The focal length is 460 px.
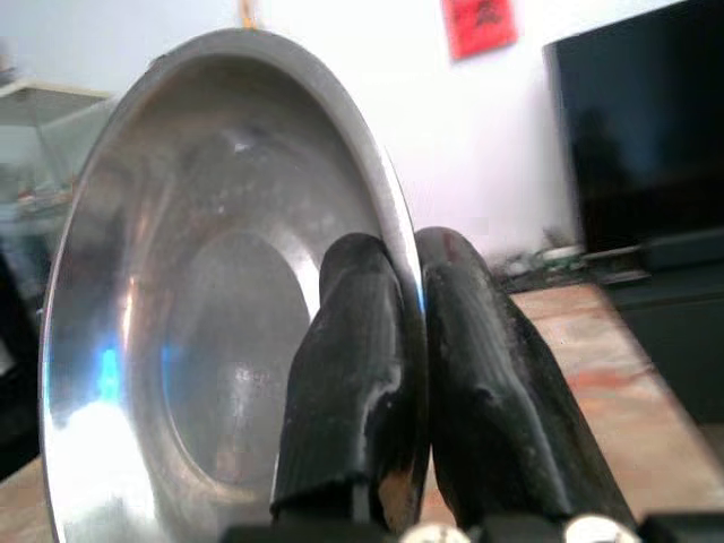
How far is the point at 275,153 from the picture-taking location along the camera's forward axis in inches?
5.61

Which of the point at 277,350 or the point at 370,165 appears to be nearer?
the point at 370,165

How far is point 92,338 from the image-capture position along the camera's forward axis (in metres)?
0.195

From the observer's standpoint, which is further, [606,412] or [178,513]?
[606,412]

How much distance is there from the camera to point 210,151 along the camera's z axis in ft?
0.533

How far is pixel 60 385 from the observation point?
0.187 meters

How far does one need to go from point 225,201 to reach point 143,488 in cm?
11.7

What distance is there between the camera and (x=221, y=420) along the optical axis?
0.161 metres

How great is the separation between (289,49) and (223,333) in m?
0.102

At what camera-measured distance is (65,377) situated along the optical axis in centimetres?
18.8

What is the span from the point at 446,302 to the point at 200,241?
131mm

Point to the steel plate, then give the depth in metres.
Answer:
(192, 328), 0.178 metres

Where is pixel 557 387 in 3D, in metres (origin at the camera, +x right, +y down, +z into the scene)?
(0.030, 0.019, 0.070)

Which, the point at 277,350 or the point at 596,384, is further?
the point at 596,384

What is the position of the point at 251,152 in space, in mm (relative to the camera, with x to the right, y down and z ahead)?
(-36, -37, 150)

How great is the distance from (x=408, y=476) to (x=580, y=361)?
1.891ft

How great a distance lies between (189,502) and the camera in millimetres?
165

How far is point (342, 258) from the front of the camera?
0.079m
